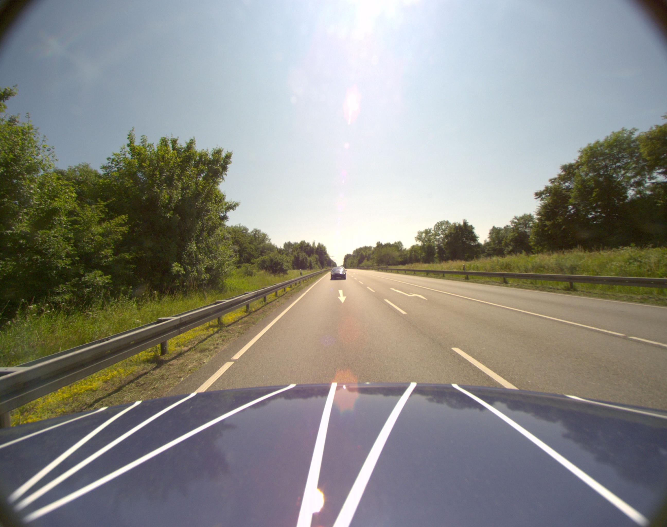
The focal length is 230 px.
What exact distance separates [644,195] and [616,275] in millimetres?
13668

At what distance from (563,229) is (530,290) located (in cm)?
1822

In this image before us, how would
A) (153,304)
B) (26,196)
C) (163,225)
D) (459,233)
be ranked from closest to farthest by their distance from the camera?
(26,196) < (153,304) < (163,225) < (459,233)

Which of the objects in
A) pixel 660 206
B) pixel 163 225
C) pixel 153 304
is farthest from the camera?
pixel 660 206

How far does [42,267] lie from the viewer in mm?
5032

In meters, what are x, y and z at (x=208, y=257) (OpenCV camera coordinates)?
(-6.09, -0.41, 11.26)

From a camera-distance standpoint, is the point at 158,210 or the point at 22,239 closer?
the point at 22,239

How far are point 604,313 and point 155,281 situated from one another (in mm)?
14513

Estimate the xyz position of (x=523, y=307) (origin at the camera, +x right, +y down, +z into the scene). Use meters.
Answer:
(6.46, 1.42, 8.00)

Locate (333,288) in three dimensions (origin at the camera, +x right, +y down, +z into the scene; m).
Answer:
(-0.12, 1.60, 16.60)

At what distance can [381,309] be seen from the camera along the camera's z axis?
8.50 m

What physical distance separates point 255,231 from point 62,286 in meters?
70.9

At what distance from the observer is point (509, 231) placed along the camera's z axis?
225 ft

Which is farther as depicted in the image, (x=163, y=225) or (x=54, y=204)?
(x=163, y=225)

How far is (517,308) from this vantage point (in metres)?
8.03

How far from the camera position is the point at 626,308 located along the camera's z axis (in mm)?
7353

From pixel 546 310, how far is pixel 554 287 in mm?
7422

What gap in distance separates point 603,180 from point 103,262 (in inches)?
1333

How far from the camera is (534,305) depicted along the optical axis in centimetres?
844

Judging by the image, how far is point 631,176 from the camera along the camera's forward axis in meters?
19.3

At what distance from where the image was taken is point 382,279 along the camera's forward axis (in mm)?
23939

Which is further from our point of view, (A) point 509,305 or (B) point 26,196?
(A) point 509,305

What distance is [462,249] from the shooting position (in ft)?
159
